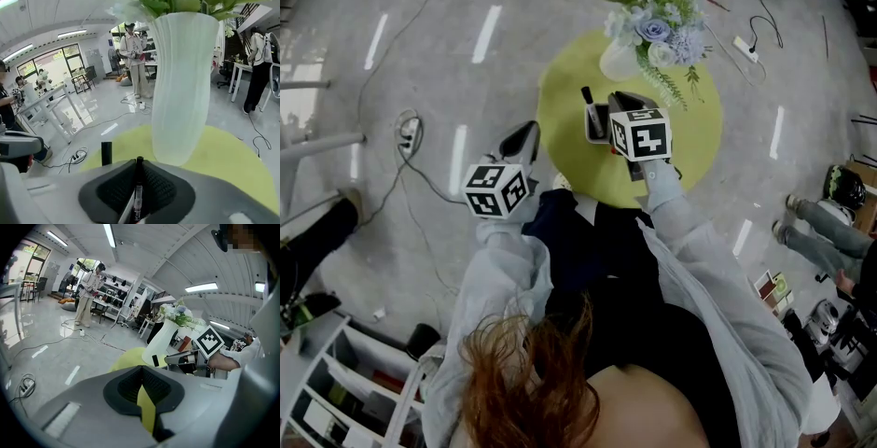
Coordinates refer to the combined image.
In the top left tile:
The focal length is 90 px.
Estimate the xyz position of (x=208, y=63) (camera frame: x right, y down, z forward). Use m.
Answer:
(0.074, -0.054, 0.079)

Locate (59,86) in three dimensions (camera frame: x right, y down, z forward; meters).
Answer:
(-1.306, -0.434, 1.173)

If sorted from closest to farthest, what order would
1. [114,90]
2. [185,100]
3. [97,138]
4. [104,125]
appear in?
[185,100], [97,138], [104,125], [114,90]

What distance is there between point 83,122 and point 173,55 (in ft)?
6.190

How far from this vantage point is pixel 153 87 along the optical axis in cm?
226.4

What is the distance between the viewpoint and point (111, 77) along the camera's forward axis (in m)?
4.440

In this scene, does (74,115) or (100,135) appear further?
(74,115)

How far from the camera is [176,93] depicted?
0.101 m

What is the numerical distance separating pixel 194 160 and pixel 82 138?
4.922ft

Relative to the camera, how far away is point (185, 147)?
0.436ft

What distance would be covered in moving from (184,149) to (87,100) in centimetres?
304.0

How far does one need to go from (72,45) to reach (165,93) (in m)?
6.358

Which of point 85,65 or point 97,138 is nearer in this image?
point 97,138

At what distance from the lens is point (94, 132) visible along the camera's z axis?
4.214 feet

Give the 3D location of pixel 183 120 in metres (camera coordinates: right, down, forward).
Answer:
(0.057, 0.011, 0.112)

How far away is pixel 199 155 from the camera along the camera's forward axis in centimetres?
17.5

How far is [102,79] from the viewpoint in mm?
5070

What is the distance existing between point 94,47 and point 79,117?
4.736 m

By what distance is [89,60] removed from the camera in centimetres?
420.2

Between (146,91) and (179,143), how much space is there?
72.58 inches

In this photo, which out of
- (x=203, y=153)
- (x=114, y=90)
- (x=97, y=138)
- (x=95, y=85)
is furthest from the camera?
(x=95, y=85)

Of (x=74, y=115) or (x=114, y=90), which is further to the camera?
(x=114, y=90)

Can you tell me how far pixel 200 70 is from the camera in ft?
0.267
